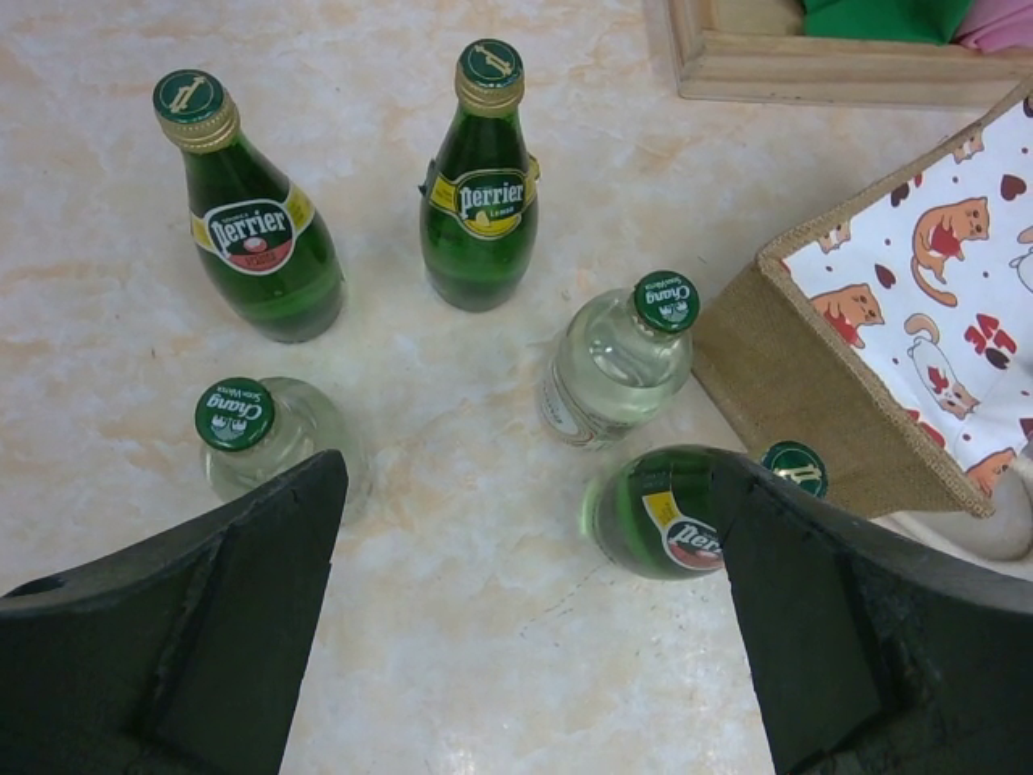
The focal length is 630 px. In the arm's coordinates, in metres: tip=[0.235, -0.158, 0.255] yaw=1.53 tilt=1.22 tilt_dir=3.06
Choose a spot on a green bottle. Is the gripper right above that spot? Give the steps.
Green bottle: at (665, 514)
Going straight down, the gripper lands at: (485, 557)
Error right in the image ~ 0.074 m
Error up in the image ~ 0.010 m
Image right, in the arm's axes = (cos(yaw), sin(yaw)) = (cos(1.53), sin(1.53)) = (0.041, 0.999)
Image up, in the arm's axes = (-sin(yaw), cos(yaw)) = (-0.999, 0.041)
Move = error right * image right + error up * image up = 0.074 * (0.041, 0.999) + 0.010 * (-0.999, 0.041) = (-0.007, 0.074) m
New position = tip + move = (0.235, -0.158) + (-0.007, 0.074) = (0.228, -0.084) m
Distance to move = sqrt((-0.007)**2 + 0.074**2) = 0.074 m
Lined up (within 0.02 m)? 0.074 >= 0.02, so no
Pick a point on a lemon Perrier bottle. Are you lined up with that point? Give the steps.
Lemon Perrier bottle: at (480, 210)
Going straight down, the gripper lands at: (485, 557)
Error right in the image ~ -0.011 m
Error up in the image ~ 0.155 m
Image right, in the arm's axes = (cos(yaw), sin(yaw)) = (cos(1.53), sin(1.53)) = (0.041, 0.999)
Image up, in the arm's axes = (-sin(yaw), cos(yaw)) = (-0.999, 0.041)
Move = error right * image right + error up * image up = -0.011 * (0.041, 0.999) + 0.155 * (-0.999, 0.041) = (-0.155, -0.005) m
New position = tip + move = (0.235, -0.158) + (-0.155, -0.005) = (0.080, -0.163) m
Distance to move = sqrt((-0.155)**2 + (-0.005)**2) = 0.155 m
Lined up (within 0.02 m)? 0.155 >= 0.02, so no
